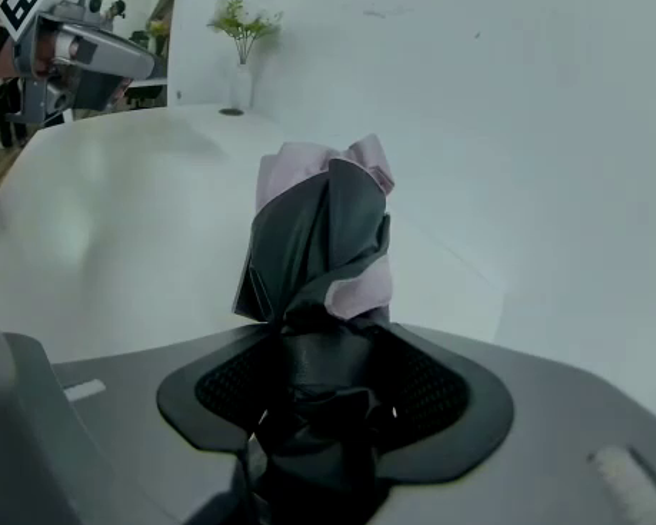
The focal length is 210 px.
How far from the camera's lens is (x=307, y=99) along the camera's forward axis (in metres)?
0.371

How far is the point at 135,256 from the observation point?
17.4 cm

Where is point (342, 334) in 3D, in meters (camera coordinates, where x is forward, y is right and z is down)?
(0.100, 0.006, 0.033)

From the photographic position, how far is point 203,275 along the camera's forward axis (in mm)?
188

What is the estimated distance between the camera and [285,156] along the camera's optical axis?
0.120m

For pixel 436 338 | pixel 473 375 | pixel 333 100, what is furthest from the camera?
pixel 333 100

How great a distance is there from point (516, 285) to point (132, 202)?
0.520 meters

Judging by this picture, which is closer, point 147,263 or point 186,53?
point 147,263

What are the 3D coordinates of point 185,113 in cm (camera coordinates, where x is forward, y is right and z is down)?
(39.6, -36.2, -35.3)

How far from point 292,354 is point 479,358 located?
0.077 metres

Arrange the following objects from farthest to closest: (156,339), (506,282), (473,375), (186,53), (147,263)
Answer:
(186,53) > (506,282) > (147,263) > (156,339) > (473,375)

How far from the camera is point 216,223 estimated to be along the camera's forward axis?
0.752 ft

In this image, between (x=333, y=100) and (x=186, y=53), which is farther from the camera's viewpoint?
(x=186, y=53)

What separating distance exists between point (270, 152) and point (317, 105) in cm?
14.1

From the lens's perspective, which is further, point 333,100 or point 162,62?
point 162,62

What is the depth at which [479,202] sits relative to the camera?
0.802 ft

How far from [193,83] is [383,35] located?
2.175ft

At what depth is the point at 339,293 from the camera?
102 mm

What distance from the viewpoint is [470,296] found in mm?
261

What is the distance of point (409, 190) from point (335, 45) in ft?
1.003

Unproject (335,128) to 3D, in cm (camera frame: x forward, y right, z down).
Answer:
(35.7, 1.3, -25.3)

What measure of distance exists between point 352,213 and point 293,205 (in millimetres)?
31

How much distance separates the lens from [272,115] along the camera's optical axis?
0.468 metres
